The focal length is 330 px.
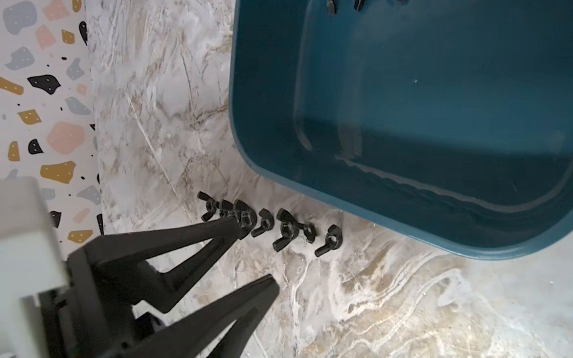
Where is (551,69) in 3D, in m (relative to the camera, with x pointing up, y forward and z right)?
(0.056, 0.164, 0.144)

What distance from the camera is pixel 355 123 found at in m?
0.260

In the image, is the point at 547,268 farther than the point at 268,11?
No

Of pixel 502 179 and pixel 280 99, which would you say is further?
pixel 280 99

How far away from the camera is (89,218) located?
0.767 m

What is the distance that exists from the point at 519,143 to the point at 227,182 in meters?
0.304

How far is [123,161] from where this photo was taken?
2.034ft

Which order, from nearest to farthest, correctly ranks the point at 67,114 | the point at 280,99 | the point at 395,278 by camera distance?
1. the point at 395,278
2. the point at 280,99
3. the point at 67,114

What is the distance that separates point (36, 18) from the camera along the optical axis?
715 millimetres

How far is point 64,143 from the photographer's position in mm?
740

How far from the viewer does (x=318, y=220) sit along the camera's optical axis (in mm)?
298

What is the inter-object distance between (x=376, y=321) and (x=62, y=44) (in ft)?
2.504

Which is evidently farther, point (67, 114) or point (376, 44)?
point (67, 114)

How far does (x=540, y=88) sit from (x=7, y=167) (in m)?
0.813

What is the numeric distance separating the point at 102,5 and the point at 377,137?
58.2 cm

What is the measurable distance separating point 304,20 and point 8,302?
0.257 meters

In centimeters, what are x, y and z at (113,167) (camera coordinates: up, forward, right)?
(1.3, 65.5, -29.7)

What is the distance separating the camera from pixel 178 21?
1.511 ft

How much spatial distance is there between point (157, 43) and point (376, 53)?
0.355 meters

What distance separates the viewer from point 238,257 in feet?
1.282

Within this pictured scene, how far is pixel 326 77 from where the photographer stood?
28.3 centimetres

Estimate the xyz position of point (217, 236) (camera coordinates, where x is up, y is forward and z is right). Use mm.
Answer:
(-35, 216, -41)

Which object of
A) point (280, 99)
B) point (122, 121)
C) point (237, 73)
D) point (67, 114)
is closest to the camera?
point (237, 73)
